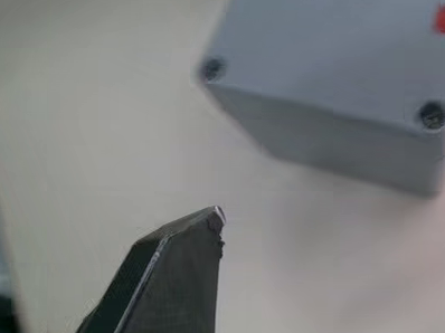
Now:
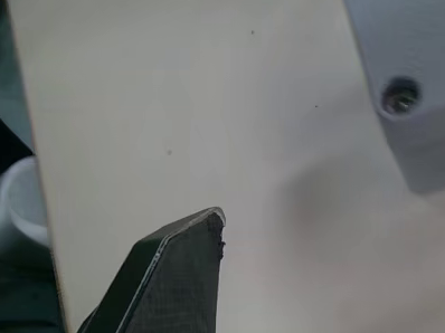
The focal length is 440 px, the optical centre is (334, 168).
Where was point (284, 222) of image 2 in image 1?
hidden
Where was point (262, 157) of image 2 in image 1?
[194, 190]
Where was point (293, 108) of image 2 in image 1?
[220, 147]
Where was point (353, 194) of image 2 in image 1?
[274, 218]
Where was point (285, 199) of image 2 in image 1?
hidden
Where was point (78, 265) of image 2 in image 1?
[29, 300]
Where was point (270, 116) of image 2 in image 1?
[200, 155]
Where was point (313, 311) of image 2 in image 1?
[243, 321]
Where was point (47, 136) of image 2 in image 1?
out of view
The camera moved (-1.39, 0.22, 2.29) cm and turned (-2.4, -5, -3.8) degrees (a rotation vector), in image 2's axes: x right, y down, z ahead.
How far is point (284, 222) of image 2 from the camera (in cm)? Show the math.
In image 1: hidden, so can't triangulate
Depth ≈ 12.9 cm
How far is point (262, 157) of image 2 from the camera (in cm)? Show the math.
In image 1: (194, 190)
Lens distortion: small
With the camera's turn undone = (194, 190) rotated by (2.4, 5, 3.8) degrees = (235, 163)
Disparity in x = 235 - 262 = -27 px
Pixels from centre = 235 - 334 = -99 px
Depth = (focal length · move right - pixels from centre · move ahead) / disparity = (440 · (-1.39) - (-99) · 2.29) / (-27) = (-611.6 - (-226.71)) / (-27) = -384.89 / (-27) = 14.3 cm
